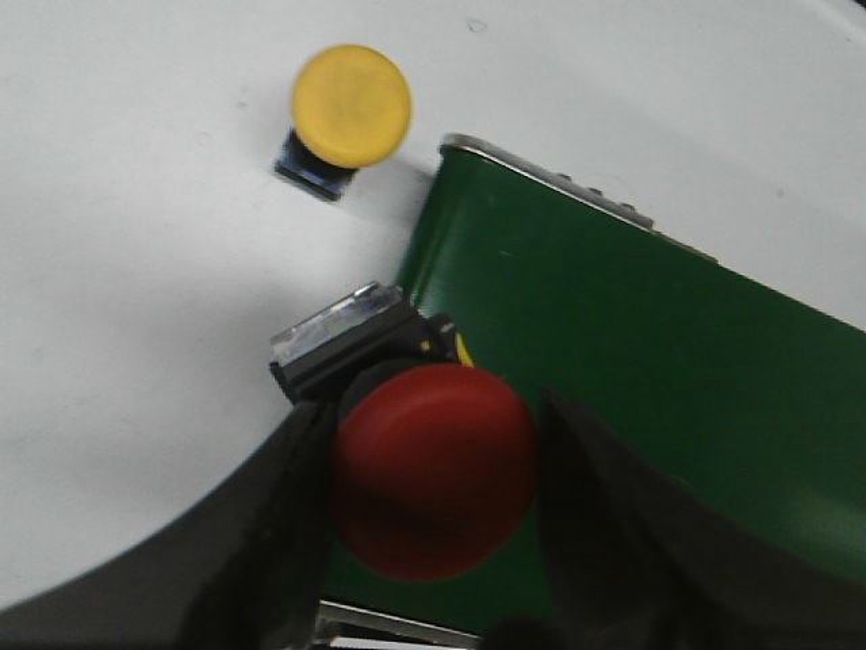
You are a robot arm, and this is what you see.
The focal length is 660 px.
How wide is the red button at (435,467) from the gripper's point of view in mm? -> 35 millimetres.
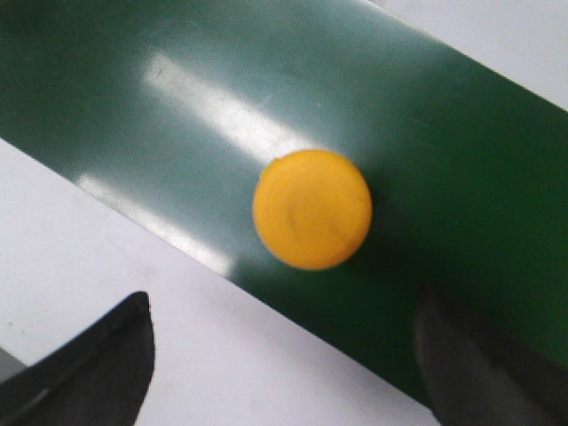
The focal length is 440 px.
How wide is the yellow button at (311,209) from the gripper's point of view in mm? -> 44 millimetres.
